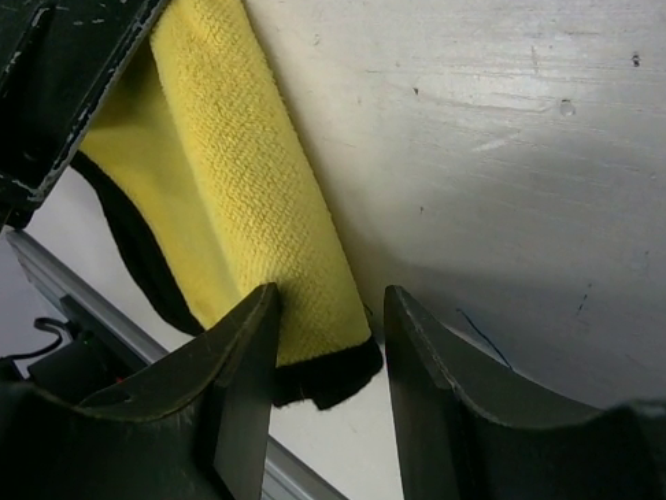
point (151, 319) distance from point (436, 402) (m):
0.335
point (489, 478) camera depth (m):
0.054
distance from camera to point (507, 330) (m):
0.134
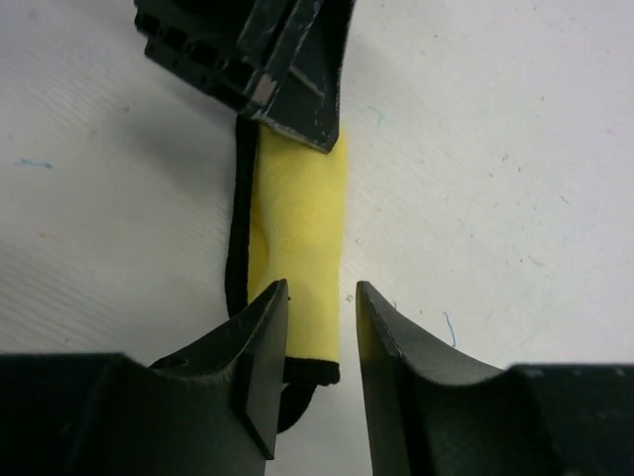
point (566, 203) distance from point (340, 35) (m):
0.235
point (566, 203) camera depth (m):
0.301
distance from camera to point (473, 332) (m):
0.265
